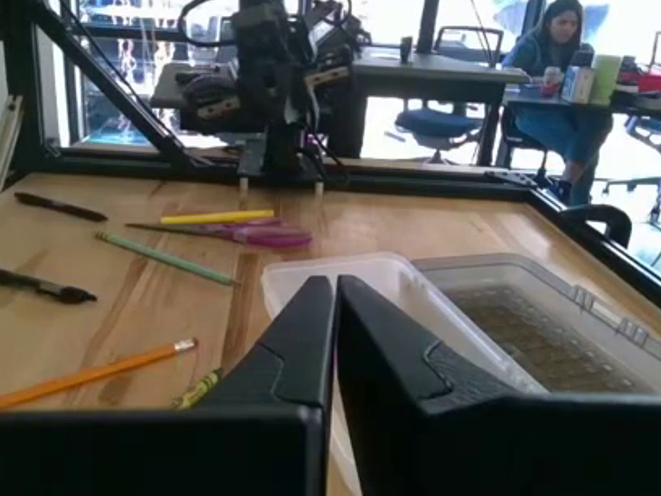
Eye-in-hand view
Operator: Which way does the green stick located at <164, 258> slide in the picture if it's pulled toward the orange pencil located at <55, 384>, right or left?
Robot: Left
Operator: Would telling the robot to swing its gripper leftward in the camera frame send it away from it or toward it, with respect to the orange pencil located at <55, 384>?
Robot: Toward it
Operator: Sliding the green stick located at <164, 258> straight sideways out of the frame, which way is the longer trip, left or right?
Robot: Right
